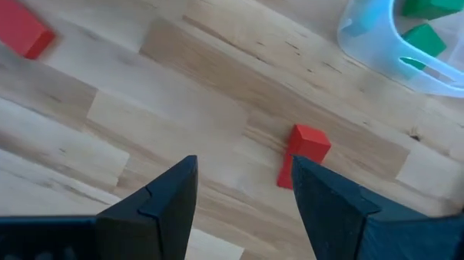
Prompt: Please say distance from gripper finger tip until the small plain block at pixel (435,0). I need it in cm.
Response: Around 22.6 cm to the small plain block at pixel (435,0).

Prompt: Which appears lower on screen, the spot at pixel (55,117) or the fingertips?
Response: The fingertips are lower in the image.

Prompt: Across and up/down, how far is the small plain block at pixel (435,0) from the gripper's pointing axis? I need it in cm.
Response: Aligning the claw with the small plain block at pixel (435,0) in the gripper frame takes 16.4 cm right and 7.9 cm up.

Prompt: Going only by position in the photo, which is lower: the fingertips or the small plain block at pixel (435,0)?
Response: The fingertips are lower in the photo.

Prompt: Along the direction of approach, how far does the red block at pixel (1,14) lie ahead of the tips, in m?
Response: 0.124 m or so.

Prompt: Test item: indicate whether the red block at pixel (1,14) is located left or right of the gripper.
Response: Going by the photo, left.

